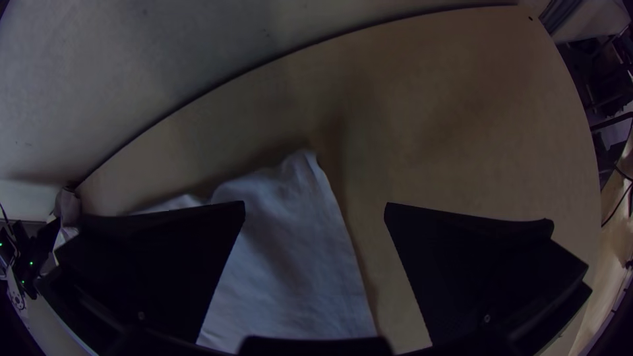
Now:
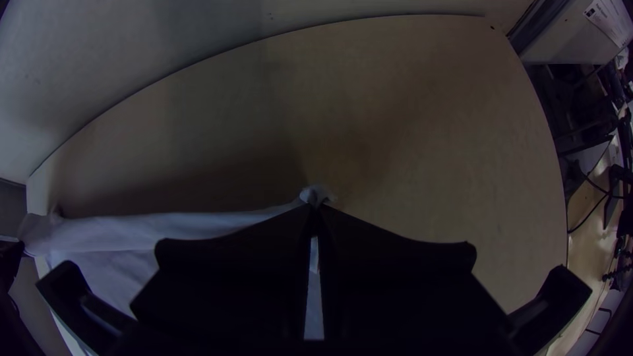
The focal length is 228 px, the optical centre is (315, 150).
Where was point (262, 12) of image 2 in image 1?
[255, 30]
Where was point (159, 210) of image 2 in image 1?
hidden
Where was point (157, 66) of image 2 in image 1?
[147, 110]
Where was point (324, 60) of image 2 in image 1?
[345, 88]
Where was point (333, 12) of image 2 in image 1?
[348, 17]
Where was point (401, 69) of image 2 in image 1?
[444, 91]
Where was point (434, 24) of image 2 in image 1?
[472, 20]
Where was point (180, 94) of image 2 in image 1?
[176, 145]
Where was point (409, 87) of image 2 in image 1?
[455, 116]
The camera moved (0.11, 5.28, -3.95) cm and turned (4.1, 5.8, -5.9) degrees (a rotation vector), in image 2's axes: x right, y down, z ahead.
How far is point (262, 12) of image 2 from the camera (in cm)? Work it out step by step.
In image 1: (255, 30)
Lens distortion: too large to triangulate
Depth ~ 19.1 cm
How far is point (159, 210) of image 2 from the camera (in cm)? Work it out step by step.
In image 1: hidden, so can't triangulate
Depth ~ 17.6 cm
